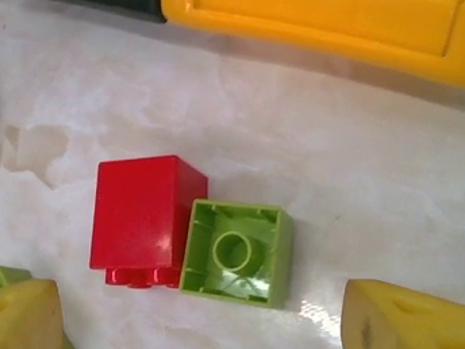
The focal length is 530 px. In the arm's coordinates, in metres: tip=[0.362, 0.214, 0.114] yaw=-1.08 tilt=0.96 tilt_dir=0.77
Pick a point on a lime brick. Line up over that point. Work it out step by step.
Lime brick: at (235, 252)
Where the gripper would land: (313, 333)
Offset right in the picture ≈ -0.021 m
Offset up in the picture ≈ 0.026 m
Picture right, in the arm's axes = (cos(yaw), sin(yaw)) = (cos(-1.08), sin(-1.08)) = (0.471, -0.882)
Picture up, in the arm's axes = (-sin(yaw), cos(yaw)) = (0.882, 0.471)
Move = offset right × picture right + offset up × picture up = -0.021 × (0.471, -0.882) + 0.026 × (0.882, 0.471) = (0.013, 0.031) m
Target = tip + move = (0.362, 0.214) + (0.013, 0.031) = (0.375, 0.245) m
Length of the move = √(0.013² + 0.031²) = 0.034 m
Lined up before the move (within 0.02 m)? 0.034 ≥ 0.02, so no
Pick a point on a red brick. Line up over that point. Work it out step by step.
Red brick: at (146, 216)
Where the gripper would land: (313, 333)
Offset right in the picture ≈ -0.047 m
Offset up in the picture ≈ 0.038 m
Picture right, in the arm's axes = (cos(yaw), sin(yaw)) = (cos(-1.08), sin(-1.08)) = (0.471, -0.882)
Picture up, in the arm's axes = (-sin(yaw), cos(yaw)) = (0.882, 0.471)
Move = offset right × picture right + offset up × picture up = -0.047 × (0.471, -0.882) + 0.038 × (0.882, 0.471) = (0.011, 0.059) m
Target = tip + move = (0.362, 0.214) + (0.011, 0.059) = (0.373, 0.273) m
Length of the move = √(0.011² + 0.059²) = 0.060 m
Lined up before the move (within 0.02 m)? 0.060 ≥ 0.02, so no
